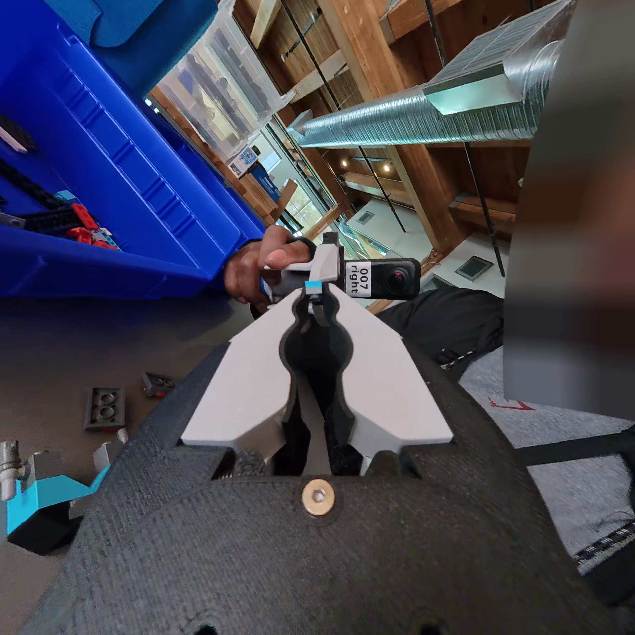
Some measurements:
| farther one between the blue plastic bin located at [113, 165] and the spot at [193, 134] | the spot at [193, 134] |
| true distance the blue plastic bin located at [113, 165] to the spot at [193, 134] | 1300 millimetres |
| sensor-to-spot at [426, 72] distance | 3158 millimetres |
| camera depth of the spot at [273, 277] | 253 millimetres |
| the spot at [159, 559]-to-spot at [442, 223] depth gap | 4234 millimetres |
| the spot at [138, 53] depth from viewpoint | 352 millimetres |
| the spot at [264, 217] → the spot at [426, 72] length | 3246 millimetres |
